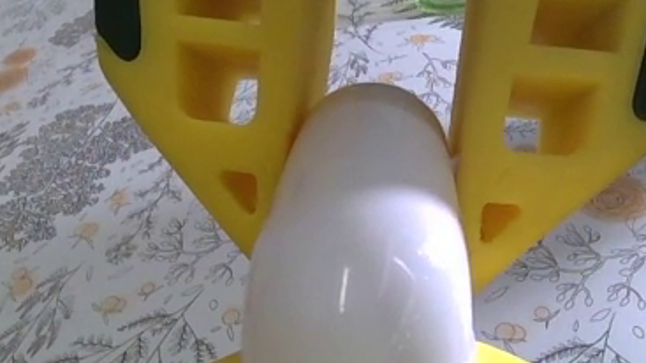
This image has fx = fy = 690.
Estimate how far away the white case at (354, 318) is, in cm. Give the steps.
Actual size ≈ 2.1 cm
Endpoints: (245, 318), (472, 318)
Size in pixels = 472 − 245 = 227 px
Depth = focal length × actual size ÷ size in pixels = 690 × 2.1 ÷ 227 = 6.4 cm
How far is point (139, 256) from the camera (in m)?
0.38
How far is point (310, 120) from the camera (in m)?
0.09
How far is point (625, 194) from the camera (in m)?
0.37
